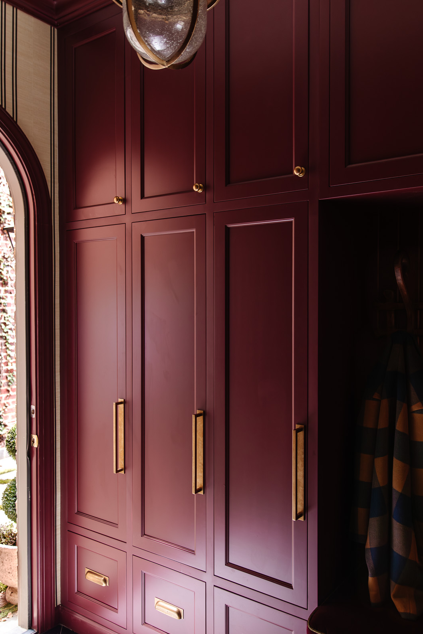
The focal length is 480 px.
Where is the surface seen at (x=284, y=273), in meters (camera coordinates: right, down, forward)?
(0.24, -0.15, 1.59)

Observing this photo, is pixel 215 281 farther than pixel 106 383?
No

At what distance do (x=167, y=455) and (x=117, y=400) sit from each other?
352 mm

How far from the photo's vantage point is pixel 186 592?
185 centimetres

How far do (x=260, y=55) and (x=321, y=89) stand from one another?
28cm

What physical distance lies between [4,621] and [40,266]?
1.75 metres

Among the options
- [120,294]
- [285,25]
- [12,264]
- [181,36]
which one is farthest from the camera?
[12,264]

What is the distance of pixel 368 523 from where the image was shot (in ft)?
5.16

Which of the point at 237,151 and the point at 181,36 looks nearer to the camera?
the point at 181,36

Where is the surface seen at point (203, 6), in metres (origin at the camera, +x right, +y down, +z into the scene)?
(-0.01, -0.59, 0.92)

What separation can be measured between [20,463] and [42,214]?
1184mm

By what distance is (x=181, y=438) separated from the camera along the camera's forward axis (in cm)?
187

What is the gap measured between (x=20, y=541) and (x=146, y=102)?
2.06m

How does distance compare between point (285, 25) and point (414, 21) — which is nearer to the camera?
point (414, 21)

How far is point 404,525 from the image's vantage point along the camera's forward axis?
1.47 metres

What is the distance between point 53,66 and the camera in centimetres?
235

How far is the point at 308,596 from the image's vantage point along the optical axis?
1530mm

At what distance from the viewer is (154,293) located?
6.42 ft

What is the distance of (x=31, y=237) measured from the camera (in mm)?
2285

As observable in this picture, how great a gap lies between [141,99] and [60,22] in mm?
734

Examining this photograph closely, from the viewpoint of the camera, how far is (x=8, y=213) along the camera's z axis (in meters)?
4.68

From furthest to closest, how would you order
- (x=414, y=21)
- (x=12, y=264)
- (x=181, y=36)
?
(x=12, y=264) → (x=414, y=21) → (x=181, y=36)

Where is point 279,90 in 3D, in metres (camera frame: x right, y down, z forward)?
(0.22, -0.75, 1.60)
